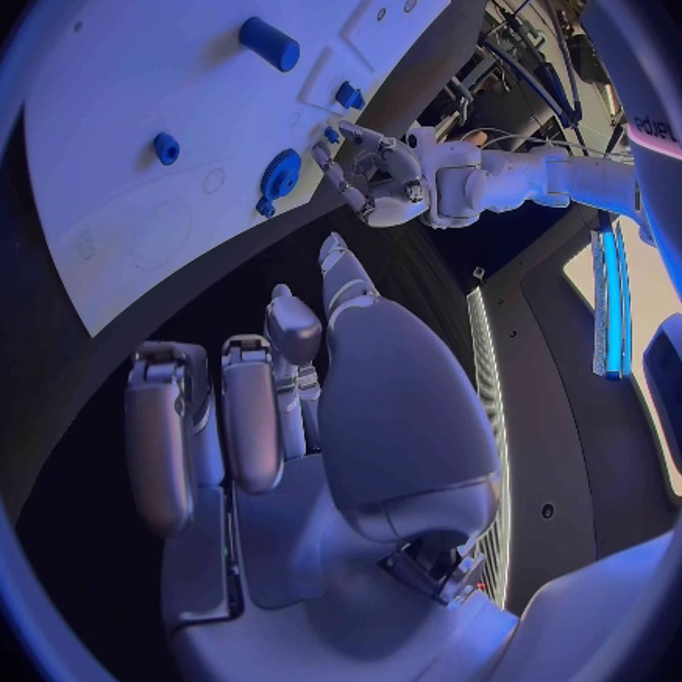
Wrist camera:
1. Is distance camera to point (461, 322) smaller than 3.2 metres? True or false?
true
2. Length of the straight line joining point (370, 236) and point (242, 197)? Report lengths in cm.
128.6
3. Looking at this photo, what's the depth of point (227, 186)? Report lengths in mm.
169
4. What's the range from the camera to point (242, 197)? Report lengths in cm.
20.3
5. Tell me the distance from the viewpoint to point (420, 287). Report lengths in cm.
162.4
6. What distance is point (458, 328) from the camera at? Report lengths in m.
1.914
